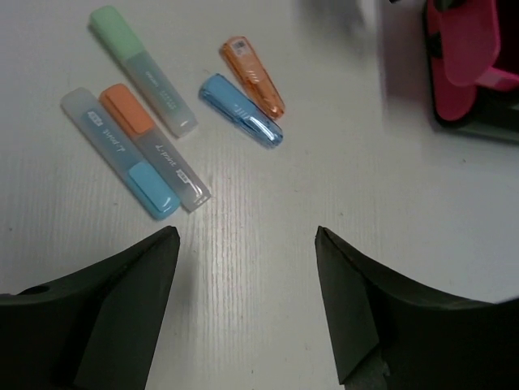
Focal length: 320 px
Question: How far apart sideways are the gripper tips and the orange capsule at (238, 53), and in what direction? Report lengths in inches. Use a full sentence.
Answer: The lateral offset of the orange capsule at (238, 53) from the gripper fingertips is 0.6 inches left.

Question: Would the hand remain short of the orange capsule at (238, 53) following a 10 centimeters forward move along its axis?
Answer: Yep

